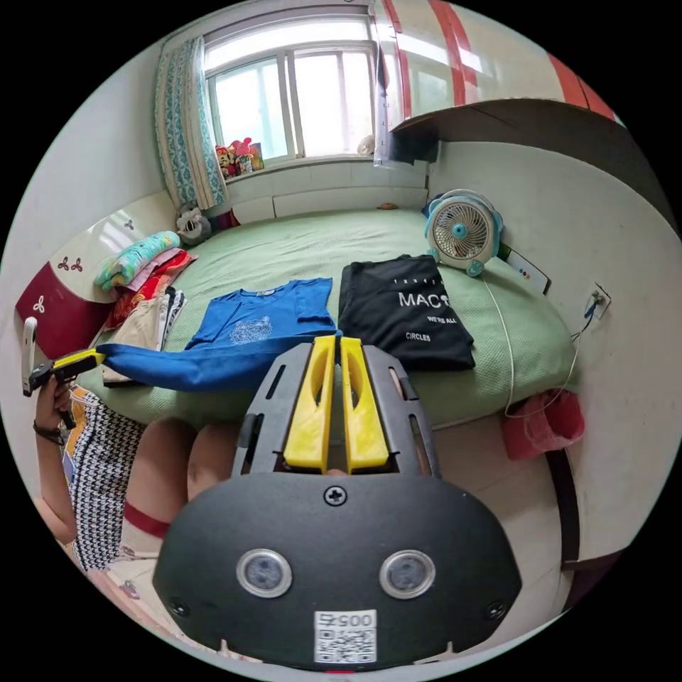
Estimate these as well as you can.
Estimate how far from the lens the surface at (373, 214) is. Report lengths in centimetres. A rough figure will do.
123 centimetres
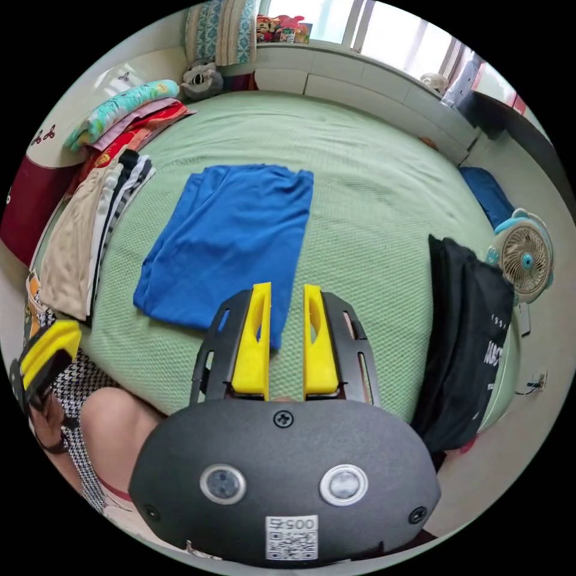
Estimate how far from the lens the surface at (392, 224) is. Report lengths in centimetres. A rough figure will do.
26 centimetres
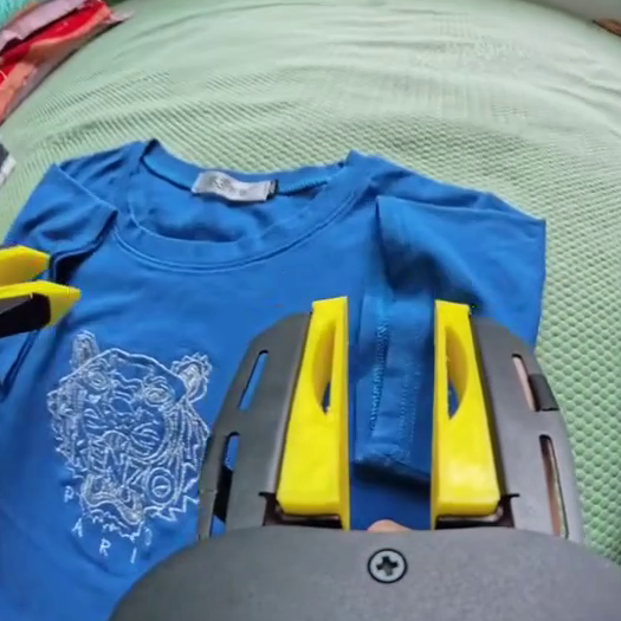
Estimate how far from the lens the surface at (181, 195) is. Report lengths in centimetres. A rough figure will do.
23 centimetres
